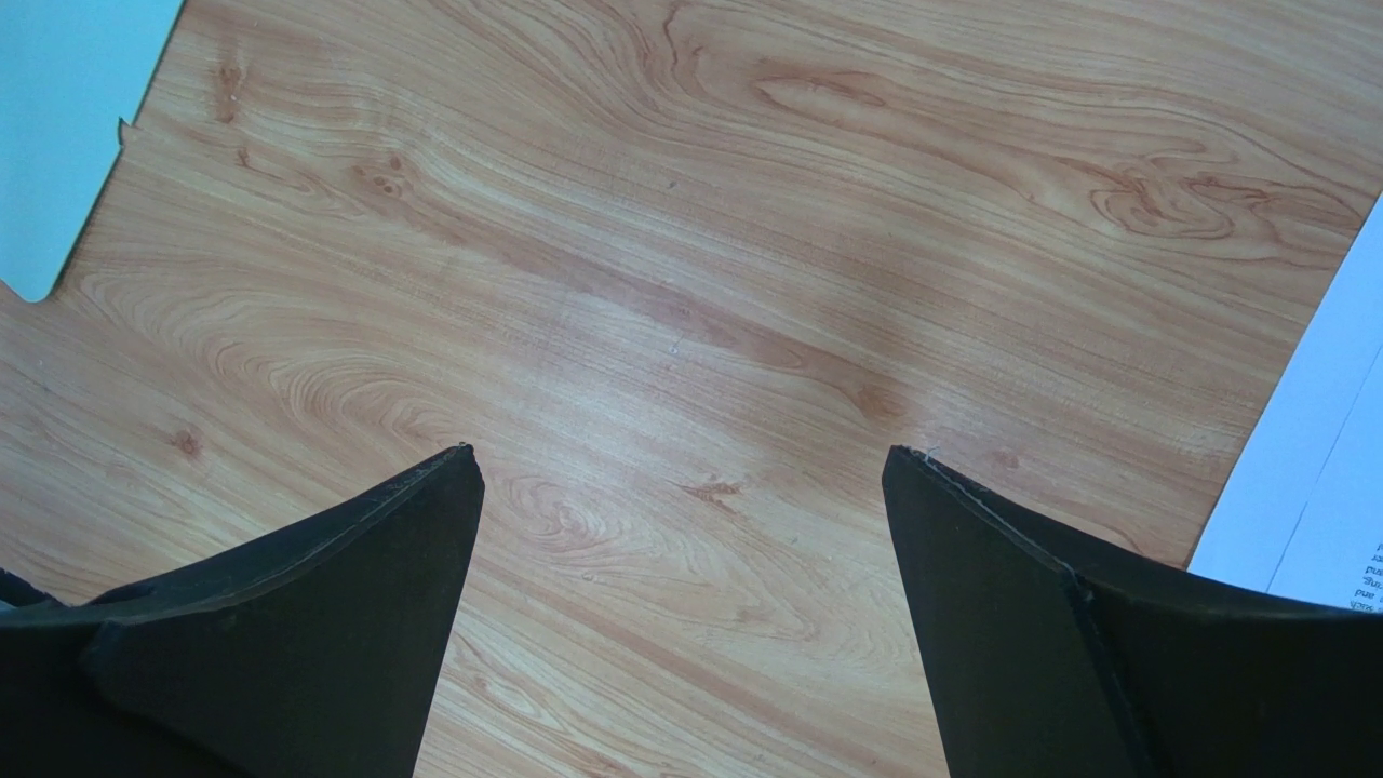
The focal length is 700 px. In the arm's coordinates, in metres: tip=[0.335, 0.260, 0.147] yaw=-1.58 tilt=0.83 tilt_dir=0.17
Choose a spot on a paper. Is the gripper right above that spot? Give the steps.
Paper: at (83, 44)
Going straight down, the gripper lands at: (750, 407)
Error right in the image ~ -0.313 m
Error up in the image ~ 0.169 m
Image right, in the arm's axes = (cos(yaw), sin(yaw)) = (cos(-1.58), sin(-1.58)) = (-0.009, -1.000)
Image up, in the arm's axes = (-sin(yaw), cos(yaw)) = (1.000, -0.009)
Move = error right * image right + error up * image up = -0.313 * (-0.009, -1.000) + 0.169 * (1.000, -0.009) = (0.172, 0.311) m
Target = tip + move = (0.335, 0.260) + (0.172, 0.311) = (0.507, 0.571) m
Length of the move = sqrt(0.172**2 + 0.311**2) = 0.355 m
Lined up (within 0.02 m)? 0.355 >= 0.02, so no
